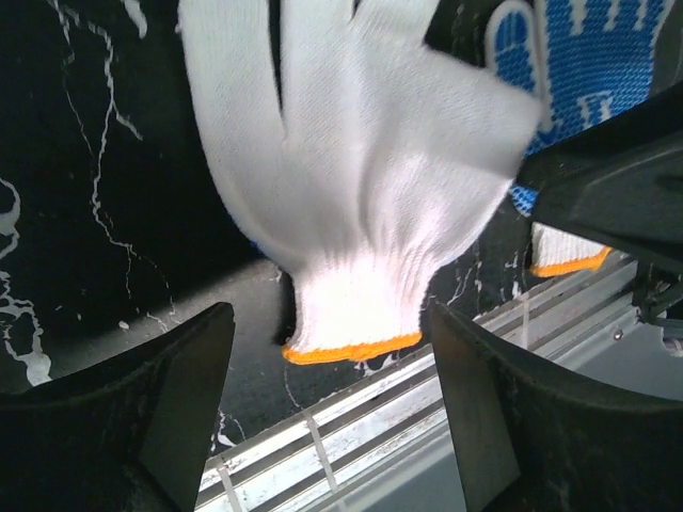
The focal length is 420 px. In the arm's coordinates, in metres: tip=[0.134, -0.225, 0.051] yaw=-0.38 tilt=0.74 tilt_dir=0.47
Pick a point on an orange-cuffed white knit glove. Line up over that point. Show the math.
Orange-cuffed white knit glove: pixel (363, 181)
Spot straight below the gripper: (297, 285)
Offset right in the image ≈ 0.030 m
Offset up in the image ≈ 0.040 m
Image right, in the arm's axes = (cos(yaw), sin(yaw)) = (cos(-0.38), sin(-0.38)) = (0.929, -0.371)
Image up, in the arm's axes = (-sin(yaw), cos(yaw)) = (0.371, 0.929)
Move = offset right × image right + offset up × image up = 0.030 × (0.929, -0.371) + 0.040 × (0.371, 0.929) = (0.043, 0.026) m
Target = tip + move = (0.134, -0.225) + (0.043, 0.026) = (0.177, -0.199) m
Length of the move = √(0.043² + 0.026²) = 0.050 m
Already lined up (within 0.02 m)? 0.050 ≥ 0.02, so no
